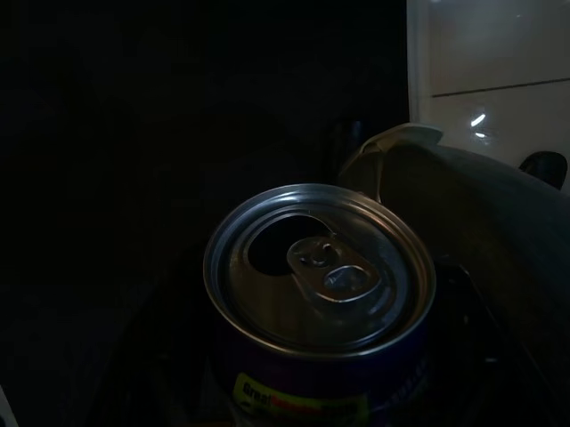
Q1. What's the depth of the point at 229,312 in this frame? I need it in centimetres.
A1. 7.2 cm

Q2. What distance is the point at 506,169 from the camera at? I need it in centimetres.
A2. 14.2 cm

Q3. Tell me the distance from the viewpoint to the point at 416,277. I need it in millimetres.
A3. 77 mm

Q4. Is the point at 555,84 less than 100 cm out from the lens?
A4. yes

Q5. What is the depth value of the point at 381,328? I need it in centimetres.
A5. 6.9 cm

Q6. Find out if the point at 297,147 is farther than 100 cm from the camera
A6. no

